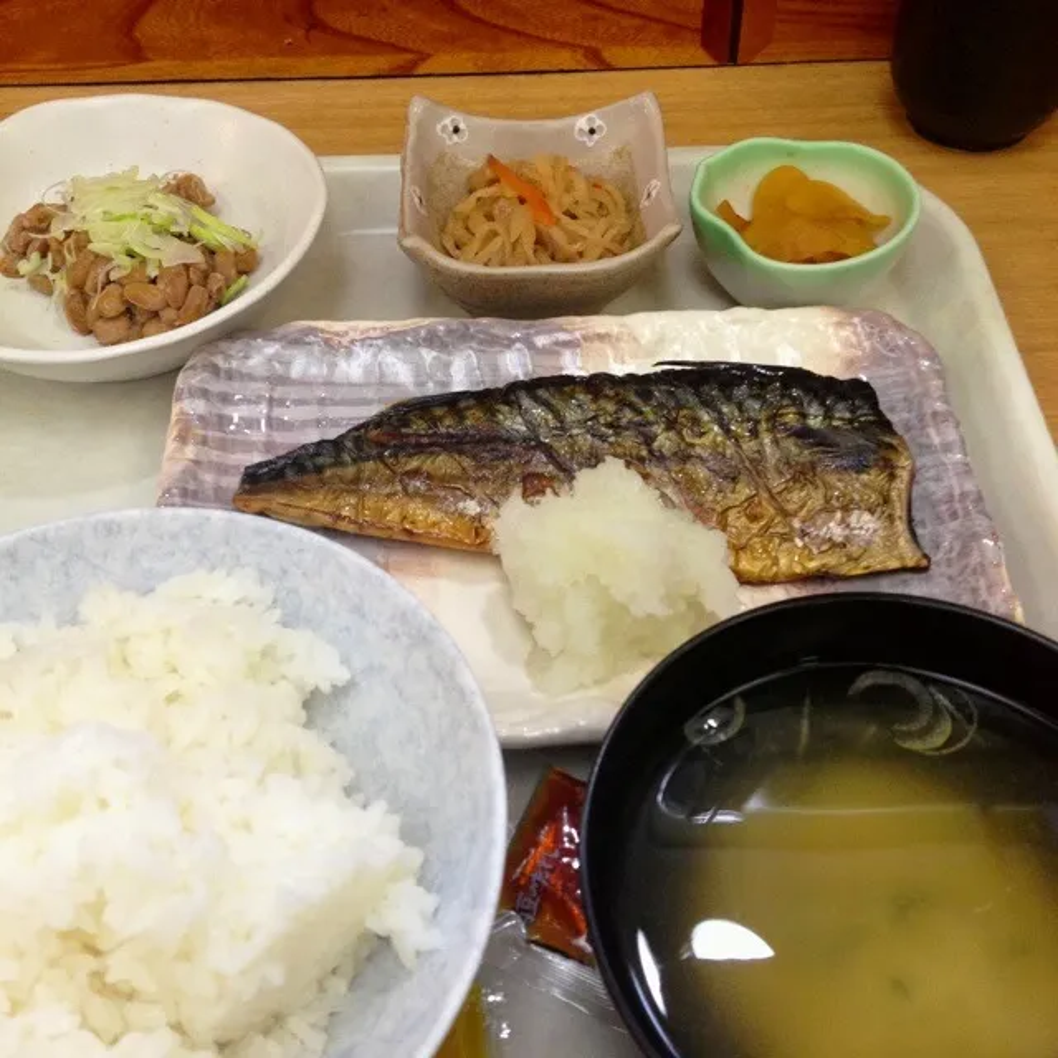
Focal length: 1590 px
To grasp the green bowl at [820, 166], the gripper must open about 8 cm.
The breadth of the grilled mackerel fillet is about 7 cm.
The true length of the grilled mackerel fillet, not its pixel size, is 21 cm.
